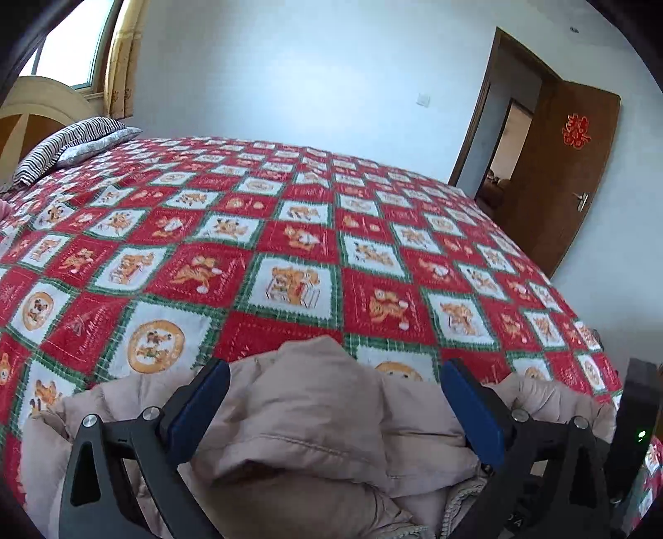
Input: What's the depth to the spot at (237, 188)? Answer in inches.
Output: Approximately 16.5 in.
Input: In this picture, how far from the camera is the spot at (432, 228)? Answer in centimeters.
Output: Approximately 46.7 cm.
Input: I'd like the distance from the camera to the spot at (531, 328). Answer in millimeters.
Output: Approximately 290 mm.
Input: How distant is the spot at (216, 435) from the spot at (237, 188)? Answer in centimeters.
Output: Approximately 42.0 cm.
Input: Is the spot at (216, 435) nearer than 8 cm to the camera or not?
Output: No.
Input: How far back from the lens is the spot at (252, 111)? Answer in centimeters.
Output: Approximately 141.0 cm.
